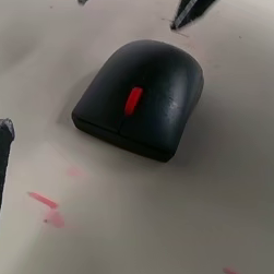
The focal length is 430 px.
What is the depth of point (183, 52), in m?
0.276
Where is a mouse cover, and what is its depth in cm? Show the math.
Position in the image: (157, 66)
Endpoints: (96, 74), (188, 115)
Size in pixels = sqrt((188 - 96)^2 + (115 - 74)^2) = 101 px
True size: about 5.9 cm
Depth = focal length * true size / size in pixels = 430 * 5.9 / 101 = 25.1 cm
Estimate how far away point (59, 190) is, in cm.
19.1
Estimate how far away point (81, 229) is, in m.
0.174
